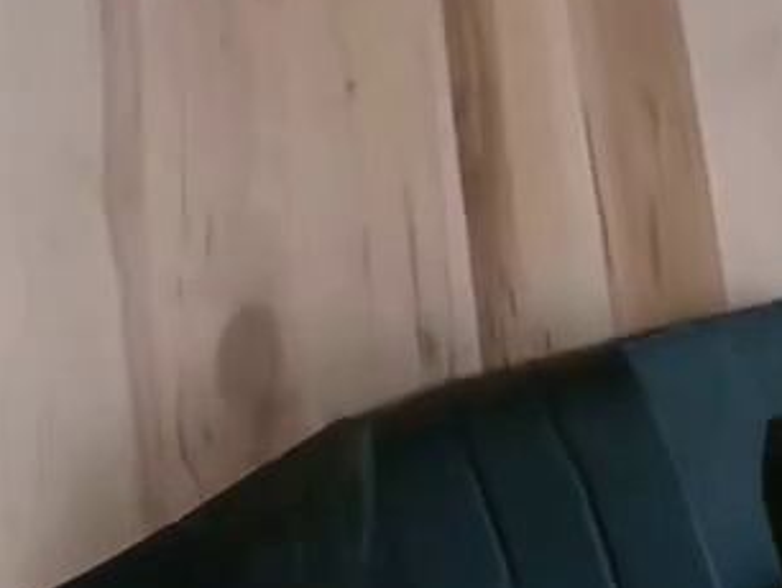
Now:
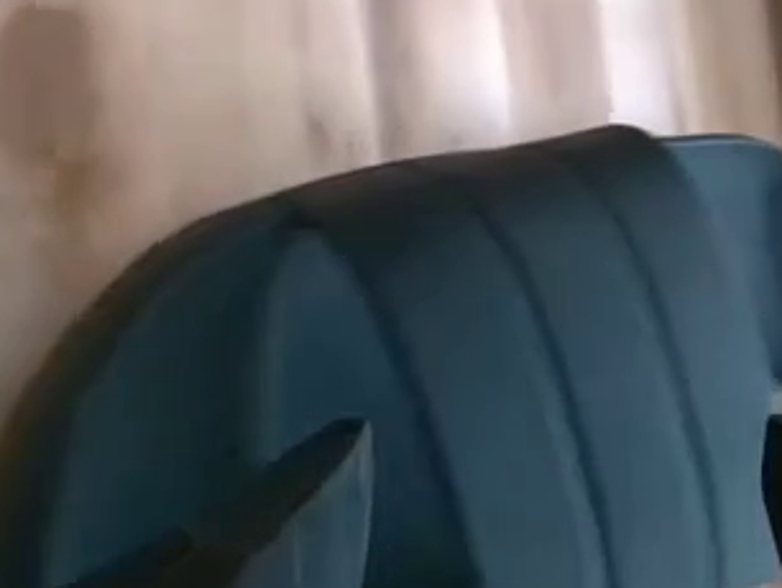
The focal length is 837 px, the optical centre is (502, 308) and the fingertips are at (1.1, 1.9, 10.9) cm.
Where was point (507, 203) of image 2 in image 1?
[481, 430]
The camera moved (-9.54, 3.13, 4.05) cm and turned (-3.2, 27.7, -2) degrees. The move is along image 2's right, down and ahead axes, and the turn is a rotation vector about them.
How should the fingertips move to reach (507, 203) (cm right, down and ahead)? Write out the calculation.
In image 1: (481, 430)
Lens distortion: small
Without the rotation = (481, 430) rotated by (3.2, -27.7, 2) degrees = (33, 387)
Shift in x = 33 - 507 = -474 px
Pixels from centre = 33 - 502 = -469 px
Depth = (focal length × move right - pixels from centre × move ahead) / shift = (837 × (-9.54) - (-469) × 4.05) / (-474) = (-7984.98 - (-1899.45)) / (-474) = -6085.53 / (-474) = 12.8 cm
Right of the camera = (x - centre x) × depth / focal length = (507 - 502) × 12.8 / 837 = 0.1 cm
Down from the camera = (y - centre y) × depth / focal length = (203 - 308) × 12.8 / 837 = -1.6 cm
From the fingertips = (right, down, depth) - fingertips = (0.1, -1.6, 12.8) - (1.1, 1.9, 10.9) = (-1.0, -3.5, 1.9) cm
Between the fingers? no
